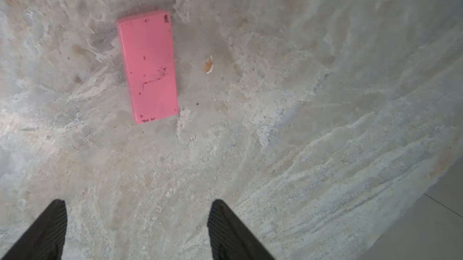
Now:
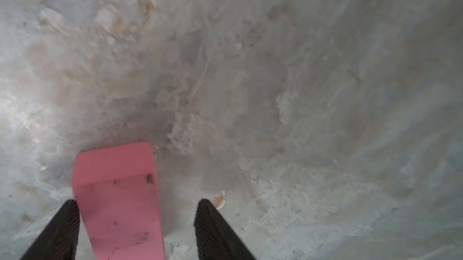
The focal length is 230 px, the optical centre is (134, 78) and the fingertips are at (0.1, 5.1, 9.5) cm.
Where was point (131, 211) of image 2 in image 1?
[155, 47]
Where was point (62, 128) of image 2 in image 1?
out of view
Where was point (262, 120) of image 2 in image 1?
out of view
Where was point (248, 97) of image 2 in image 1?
out of view
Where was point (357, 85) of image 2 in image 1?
out of view
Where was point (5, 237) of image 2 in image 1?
[61, 99]
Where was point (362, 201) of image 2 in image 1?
[304, 67]
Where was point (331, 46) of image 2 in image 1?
out of view
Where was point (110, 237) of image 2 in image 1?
[141, 71]
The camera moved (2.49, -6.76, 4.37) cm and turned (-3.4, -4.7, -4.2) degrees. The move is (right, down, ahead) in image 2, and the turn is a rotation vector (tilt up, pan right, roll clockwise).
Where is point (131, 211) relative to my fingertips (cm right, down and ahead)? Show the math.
In image 1: (155, 47)
Lens distortion: small
With the camera's turn undone = (155, 47) rotated by (3.4, 4.7, 4.2) degrees = (177, 35)
Parallax in y = 35 − 211 = -176 px
Pixels from centre = 35 − 78 = -43 px
Depth = (focal length × move down − pixels from centre × move ahead) ÷ parallax = (230 × (-6.76) − (-43) × 4.37) ÷ (-176) = (-1554.8 − (-187.91)) ÷ (-176) = -1366.89 ÷ (-176) = 7.8 cm
Right of the camera ≈ -0.1 cm
Down from the camera ≈ 4.2 cm
Offset = (right, down, depth) − fingertips = (-0.1, 4.2, 7.8) − (0.1, 5.1, 9.5) = (-0.2, -0.9, -1.7) cm
Between the fingers? maybe
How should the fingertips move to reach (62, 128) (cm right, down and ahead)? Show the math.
In image 1: out of view, so can't triangulate
Depth by eye ≈ 8.4 cm
Right of the camera = (x − centre x) × depth ÷ focal length = (62 − 134) × 8.4 ÷ 230 = -2.6 cm
Down from the camera = (y − centre y) × depth ÷ focal length = (128 − 78) × 8.4 ÷ 230 = 1.8 cm
Offset = (right, down, depth) − fingertips = (-2.6, 1.8, 8.4) − (0.1, 5.1, 9.5) = (-2.7, -3.3, -1.1) cm
Between the fingers? no
